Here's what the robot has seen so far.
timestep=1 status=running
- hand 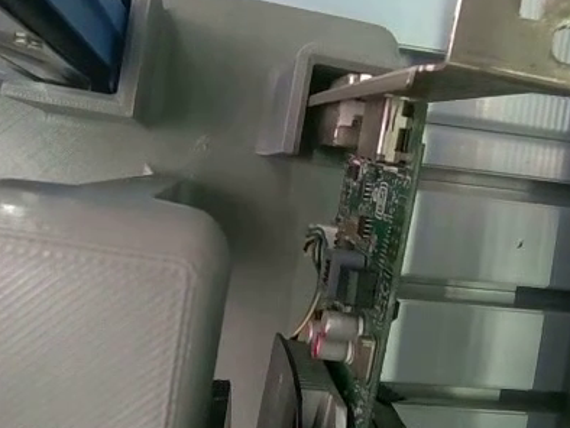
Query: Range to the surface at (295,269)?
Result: 195 mm
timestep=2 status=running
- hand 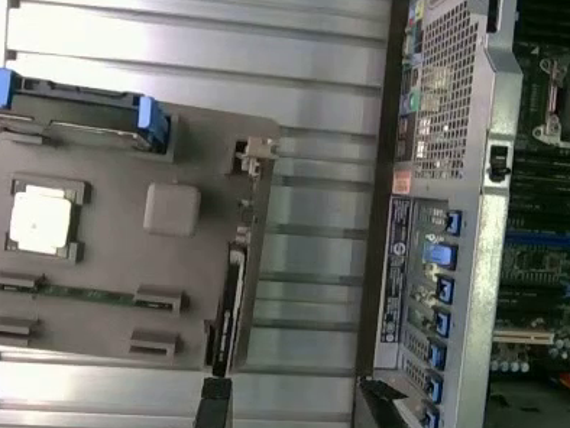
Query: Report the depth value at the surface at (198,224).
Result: 458 mm
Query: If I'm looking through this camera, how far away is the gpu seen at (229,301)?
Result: 389 mm
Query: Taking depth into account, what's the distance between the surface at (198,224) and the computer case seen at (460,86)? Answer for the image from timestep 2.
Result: 223 mm
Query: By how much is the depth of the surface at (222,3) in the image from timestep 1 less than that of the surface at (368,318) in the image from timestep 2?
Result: 287 mm
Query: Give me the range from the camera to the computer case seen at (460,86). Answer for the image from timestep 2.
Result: 357 mm
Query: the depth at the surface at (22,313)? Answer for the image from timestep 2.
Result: 442 mm
